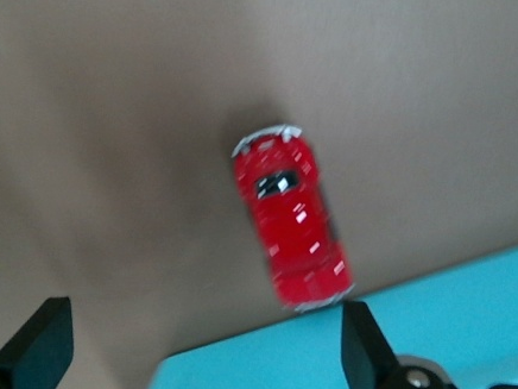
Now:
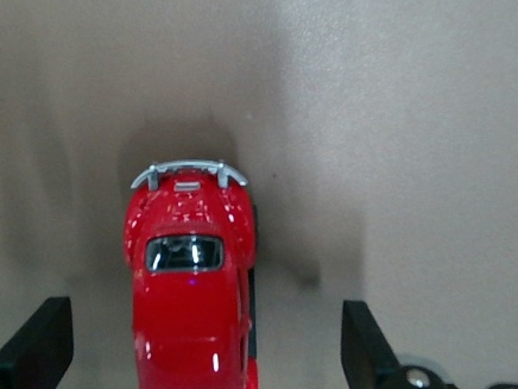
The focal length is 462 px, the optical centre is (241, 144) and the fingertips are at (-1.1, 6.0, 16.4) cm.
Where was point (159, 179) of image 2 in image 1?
[248, 146]
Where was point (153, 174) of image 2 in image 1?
[244, 144]
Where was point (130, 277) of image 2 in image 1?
[246, 212]
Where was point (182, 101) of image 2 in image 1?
[247, 95]
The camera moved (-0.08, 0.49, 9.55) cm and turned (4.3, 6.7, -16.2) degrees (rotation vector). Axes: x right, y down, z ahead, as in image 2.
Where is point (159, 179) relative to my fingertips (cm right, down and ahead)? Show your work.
Same point in image 1: (248, 146)
Lens distortion: small
Corrected for the turn = (248, 146) rotated by (-4.3, -6.7, 16.2) degrees = (189, 175)
Shift in x = 189 − 159 = 30 px
Pixels from centre = 189 − 241 = -52 px
Depth = (focal length × move right − pixels from centre × move ahead) ÷ shift = (462 × (-0.08) − (-52) × 9.55) ÷ 30 = (-36.96 − (-496.6)) ÷ 30 = 459.64 ÷ 30 = 15.3 cm
Right of the camera = (x − centre x) × depth ÷ focal length = (159 − 241) × 15.3 ÷ 462 = -2.7 cm
Down from the camera = (y − centre y) × depth ÷ focal length = (179 − 144) × 15.3 ÷ 462 = 1.2 cm
Offset = (right, down, depth) − fingertips = (-2.7, 1.2, 15.3) − (-1.1, 6.0, 16.4) = (-1.6, -4.8, -1.1) cm
If I closed now, would that point be between the fingertips? no
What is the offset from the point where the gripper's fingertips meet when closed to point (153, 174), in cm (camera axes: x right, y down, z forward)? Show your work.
Same point in image 1: (244, 144)
Lens distortion: small
Corrected for the turn = (244, 144) rotated by (-4.3, -6.7, 16.2) degrees = (185, 172)
Shift in x = 185 − 153 = 32 px
Pixels from centre = 185 − 241 = -56 px
Depth = (focal length × move right − pixels from centre × move ahead) ÷ shift = (462 × (-0.08) − (-56) × 9.55) ÷ 32 = (-36.96 − (-534.8)) ÷ 32 = 497.84 ÷ 32 = 15.6 cm
Right of the camera = (x − centre x) × depth ÷ focal length = (153 − 241) × 15.6 ÷ 462 = -3.0 cm
Down from the camera = (y − centre y) × depth ÷ focal length = (174 − 144) × 15.6 ÷ 462 = 1.0 cm
Offset = (right, down, depth) − fingertips = (-3.0, 1.0, 15.6) − (-1.1, 6.0, 16.4) = (-1.9, -5.0, -0.8) cm
If I closed now, would that point be between the fingertips? no
